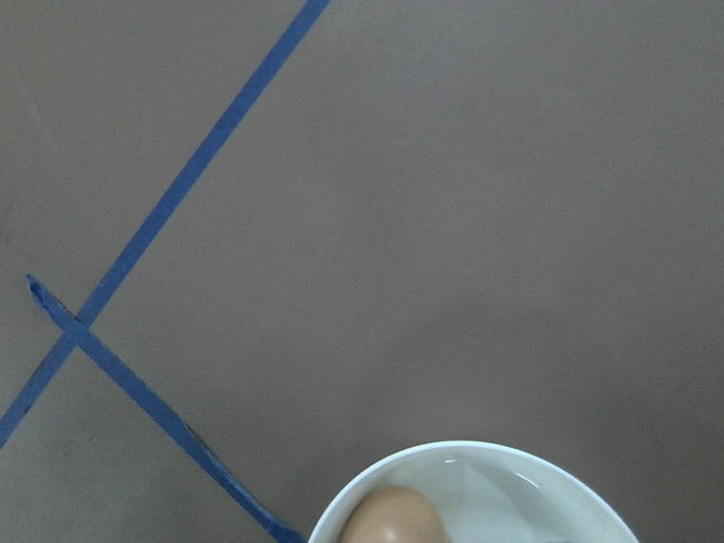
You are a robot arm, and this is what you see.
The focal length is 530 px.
direct distance the surface at [18, 299]–the surface at [15, 120] (cm) = 10.0
point-to-point distance the surface at [36, 373]–the surface at [583, 252] (cm) = 27.3
Euclidean the surface at [554, 362]–the surface at [416, 436] (cm) = 6.6
closest to lens, the surface at [204, 82] or the surface at [583, 252] = surface at [583, 252]
closer: the surface at [18, 299] or the surface at [554, 362] = surface at [554, 362]
depth at the surface at [15, 120] (cm) = 29.0
